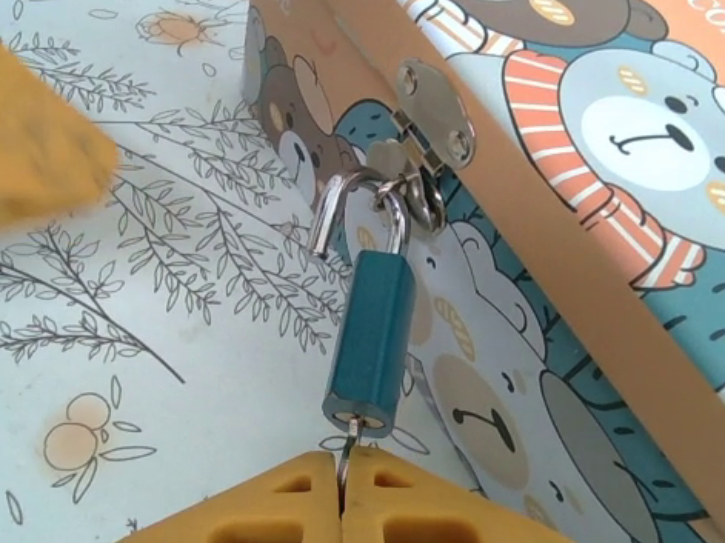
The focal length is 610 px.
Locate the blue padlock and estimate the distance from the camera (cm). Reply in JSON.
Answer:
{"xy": [370, 339], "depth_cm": 9.5}

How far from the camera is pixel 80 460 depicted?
119 mm

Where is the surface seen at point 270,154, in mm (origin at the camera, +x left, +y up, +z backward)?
(27, 34, -173)

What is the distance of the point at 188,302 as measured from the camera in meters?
0.143

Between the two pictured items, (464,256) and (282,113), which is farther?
(282,113)

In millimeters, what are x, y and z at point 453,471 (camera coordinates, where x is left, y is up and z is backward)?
(-20, -45, -136)

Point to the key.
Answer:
(350, 439)

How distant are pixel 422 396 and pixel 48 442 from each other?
0.081 m

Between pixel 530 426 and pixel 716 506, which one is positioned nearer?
pixel 716 506

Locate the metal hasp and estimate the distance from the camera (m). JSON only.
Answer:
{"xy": [422, 128], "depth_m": 0.105}

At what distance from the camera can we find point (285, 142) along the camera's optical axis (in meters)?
0.166

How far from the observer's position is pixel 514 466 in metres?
0.119

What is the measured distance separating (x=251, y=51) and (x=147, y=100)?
3.4 cm

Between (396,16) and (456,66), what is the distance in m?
0.017

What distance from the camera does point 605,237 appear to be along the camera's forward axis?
8.1 centimetres

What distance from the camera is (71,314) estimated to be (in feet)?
0.440

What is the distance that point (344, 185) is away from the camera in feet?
0.369

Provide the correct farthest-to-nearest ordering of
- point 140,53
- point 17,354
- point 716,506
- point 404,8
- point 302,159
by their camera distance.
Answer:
point 140,53
point 302,159
point 17,354
point 404,8
point 716,506

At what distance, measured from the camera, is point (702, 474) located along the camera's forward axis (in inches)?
3.09

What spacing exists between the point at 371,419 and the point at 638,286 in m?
0.043
